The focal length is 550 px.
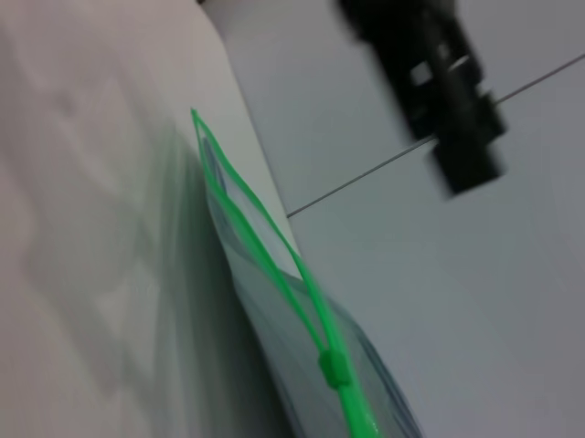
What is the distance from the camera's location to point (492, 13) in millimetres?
574

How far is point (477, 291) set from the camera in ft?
1.632

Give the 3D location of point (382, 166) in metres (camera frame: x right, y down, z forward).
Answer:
(0.088, -0.057, 0.581)

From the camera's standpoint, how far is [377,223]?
55.9 centimetres

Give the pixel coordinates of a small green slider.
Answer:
(334, 368)

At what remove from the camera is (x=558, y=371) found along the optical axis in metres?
0.455

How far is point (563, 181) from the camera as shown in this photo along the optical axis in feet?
1.633

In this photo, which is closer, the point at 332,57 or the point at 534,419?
the point at 534,419

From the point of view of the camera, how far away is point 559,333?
0.462 meters

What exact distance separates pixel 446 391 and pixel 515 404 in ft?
0.181

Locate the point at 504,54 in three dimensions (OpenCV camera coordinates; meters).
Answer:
(0.204, -0.165, 0.555)

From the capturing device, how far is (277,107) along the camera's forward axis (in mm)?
662

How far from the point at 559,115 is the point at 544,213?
0.314 ft

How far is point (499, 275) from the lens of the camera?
0.495 m

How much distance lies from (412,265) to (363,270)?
0.160 feet

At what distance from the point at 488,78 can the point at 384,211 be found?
166 millimetres

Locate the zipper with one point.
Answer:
[275, 265]
